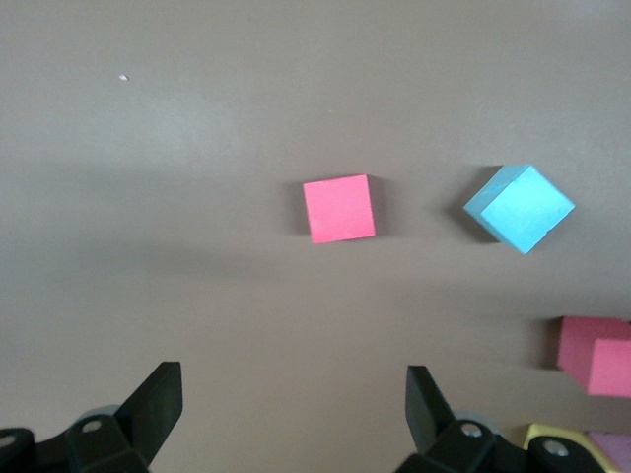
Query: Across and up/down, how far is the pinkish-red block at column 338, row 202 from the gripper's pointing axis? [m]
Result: right by 0.029 m, up by 0.081 m
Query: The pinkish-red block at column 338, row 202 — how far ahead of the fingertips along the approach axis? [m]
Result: about 0.208 m
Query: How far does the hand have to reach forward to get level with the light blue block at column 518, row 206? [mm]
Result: about 195 mm
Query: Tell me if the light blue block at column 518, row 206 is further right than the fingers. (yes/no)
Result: yes
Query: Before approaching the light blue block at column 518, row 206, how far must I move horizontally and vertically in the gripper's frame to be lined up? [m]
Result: right by 0.194 m, up by 0.077 m
